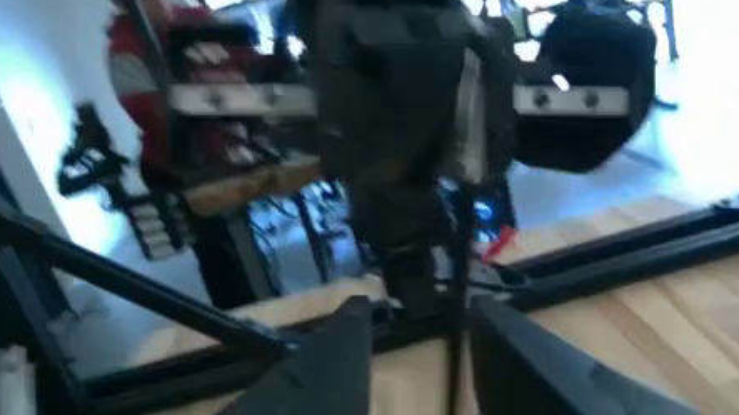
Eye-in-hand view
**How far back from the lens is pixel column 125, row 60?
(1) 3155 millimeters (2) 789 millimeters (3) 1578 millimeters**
(3)

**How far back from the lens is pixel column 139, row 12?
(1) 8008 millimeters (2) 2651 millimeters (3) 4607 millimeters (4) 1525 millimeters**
(4)

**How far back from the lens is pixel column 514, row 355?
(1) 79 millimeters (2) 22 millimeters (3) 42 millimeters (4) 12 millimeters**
(1)

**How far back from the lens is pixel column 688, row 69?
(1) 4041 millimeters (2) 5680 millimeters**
(1)

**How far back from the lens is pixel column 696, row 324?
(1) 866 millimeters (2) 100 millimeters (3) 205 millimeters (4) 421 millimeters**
(4)

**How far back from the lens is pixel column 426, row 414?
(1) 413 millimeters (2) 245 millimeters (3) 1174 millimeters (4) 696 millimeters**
(1)

